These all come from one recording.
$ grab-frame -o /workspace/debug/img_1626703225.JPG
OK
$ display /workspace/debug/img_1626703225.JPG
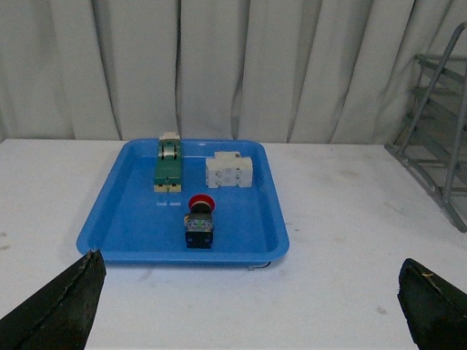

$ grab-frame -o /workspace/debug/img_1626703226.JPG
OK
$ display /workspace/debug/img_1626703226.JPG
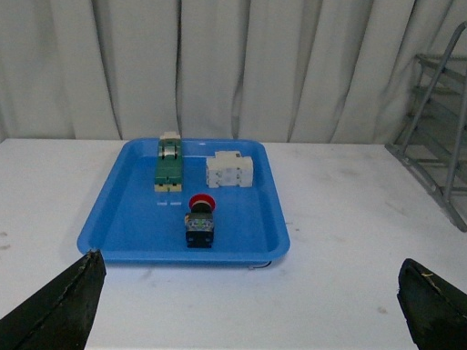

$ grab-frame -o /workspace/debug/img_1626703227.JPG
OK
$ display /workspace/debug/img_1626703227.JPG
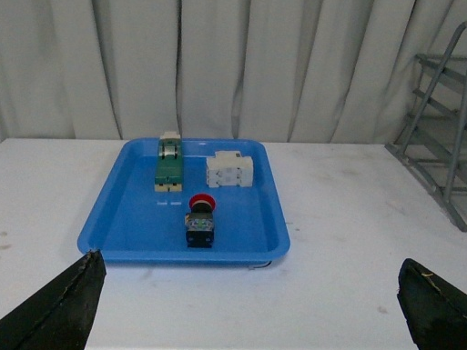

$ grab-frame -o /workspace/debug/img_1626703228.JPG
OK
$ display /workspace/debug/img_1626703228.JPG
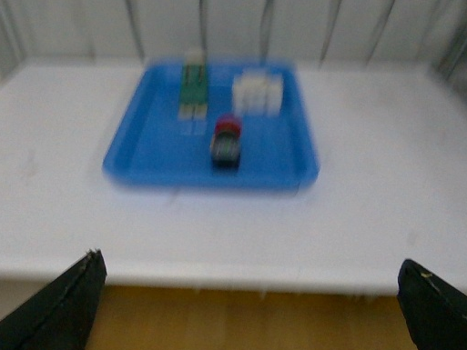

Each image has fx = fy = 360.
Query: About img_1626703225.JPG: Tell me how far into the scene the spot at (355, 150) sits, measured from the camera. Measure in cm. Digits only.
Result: 77.1
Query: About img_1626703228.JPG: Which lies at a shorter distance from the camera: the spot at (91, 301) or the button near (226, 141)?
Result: spot at (91, 301)
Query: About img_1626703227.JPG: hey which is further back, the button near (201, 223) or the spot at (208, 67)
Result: spot at (208, 67)
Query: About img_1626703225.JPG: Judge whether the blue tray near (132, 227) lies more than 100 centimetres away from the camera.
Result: No
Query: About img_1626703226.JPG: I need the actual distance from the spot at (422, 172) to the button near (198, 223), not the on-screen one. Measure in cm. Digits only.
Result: 43.6
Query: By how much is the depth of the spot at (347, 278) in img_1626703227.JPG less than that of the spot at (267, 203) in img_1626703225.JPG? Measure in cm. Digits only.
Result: 9.5
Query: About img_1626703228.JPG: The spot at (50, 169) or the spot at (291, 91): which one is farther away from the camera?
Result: spot at (291, 91)
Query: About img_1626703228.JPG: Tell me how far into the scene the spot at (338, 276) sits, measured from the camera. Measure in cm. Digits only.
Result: 37.8
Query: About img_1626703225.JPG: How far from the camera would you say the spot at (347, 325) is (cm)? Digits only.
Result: 39.7
